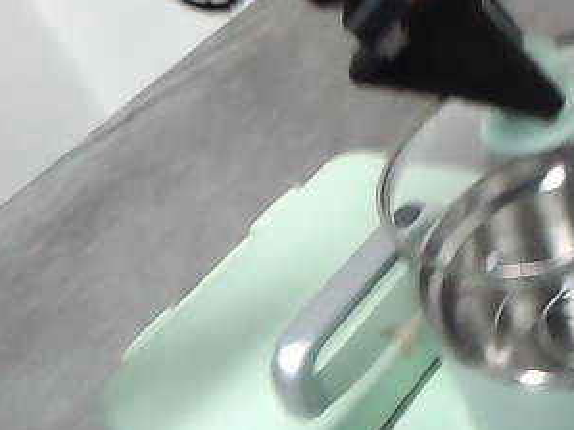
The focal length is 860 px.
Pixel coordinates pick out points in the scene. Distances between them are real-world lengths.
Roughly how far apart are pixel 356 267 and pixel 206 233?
0.334m

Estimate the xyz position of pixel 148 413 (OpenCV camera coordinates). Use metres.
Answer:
(-0.077, 0.111, 0.488)

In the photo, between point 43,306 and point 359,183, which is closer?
point 359,183

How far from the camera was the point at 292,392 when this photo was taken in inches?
16.88

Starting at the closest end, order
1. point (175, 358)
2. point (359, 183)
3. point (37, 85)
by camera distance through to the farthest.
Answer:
point (175, 358), point (359, 183), point (37, 85)

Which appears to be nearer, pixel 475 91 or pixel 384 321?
pixel 475 91

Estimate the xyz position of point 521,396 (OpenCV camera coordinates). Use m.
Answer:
(0.097, 0.075, 0.346)

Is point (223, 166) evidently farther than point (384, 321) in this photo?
Yes

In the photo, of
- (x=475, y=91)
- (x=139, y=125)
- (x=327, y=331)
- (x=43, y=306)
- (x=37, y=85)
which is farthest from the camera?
(x=37, y=85)

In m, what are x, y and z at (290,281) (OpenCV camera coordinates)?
(0.002, 0.040, 0.527)

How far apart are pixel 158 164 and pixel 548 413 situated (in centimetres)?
62.0

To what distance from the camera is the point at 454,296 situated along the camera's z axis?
0.403m

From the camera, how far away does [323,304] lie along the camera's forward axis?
0.444m

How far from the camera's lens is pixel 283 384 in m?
0.429

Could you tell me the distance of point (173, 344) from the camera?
0.526m

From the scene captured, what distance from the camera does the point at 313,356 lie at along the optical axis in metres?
0.430

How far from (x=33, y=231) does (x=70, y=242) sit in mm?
64

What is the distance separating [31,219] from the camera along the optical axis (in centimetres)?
90.7

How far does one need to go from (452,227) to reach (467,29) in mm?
104

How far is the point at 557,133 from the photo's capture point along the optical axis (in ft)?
1.292

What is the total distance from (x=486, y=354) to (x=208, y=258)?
1.354ft

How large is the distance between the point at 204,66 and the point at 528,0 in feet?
1.254

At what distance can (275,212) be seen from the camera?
1.954 ft
